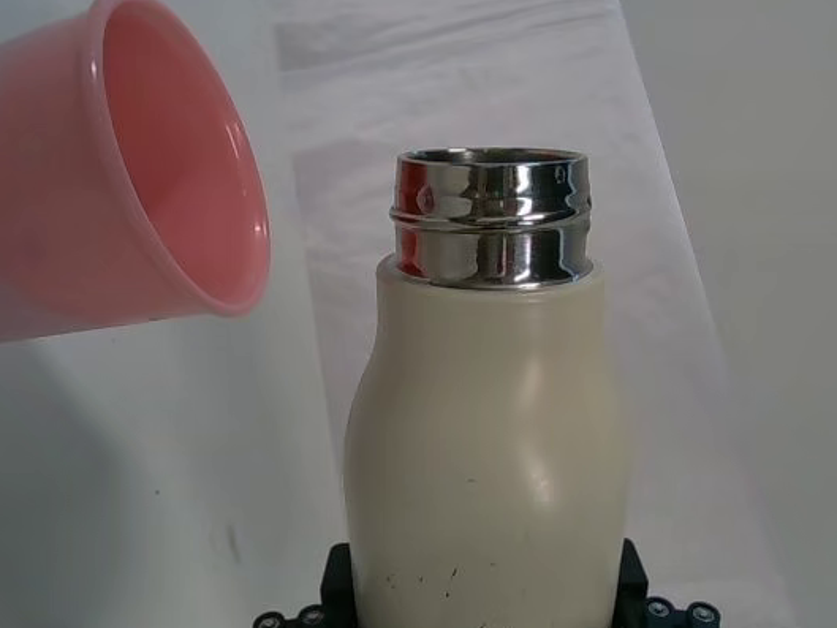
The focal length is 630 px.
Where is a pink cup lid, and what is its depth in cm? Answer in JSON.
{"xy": [105, 174], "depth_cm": 10.1}
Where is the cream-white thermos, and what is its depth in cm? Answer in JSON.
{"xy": [486, 478], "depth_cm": 12.4}
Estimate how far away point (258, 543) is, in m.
0.303
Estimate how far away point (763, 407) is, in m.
0.711
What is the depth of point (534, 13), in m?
0.577
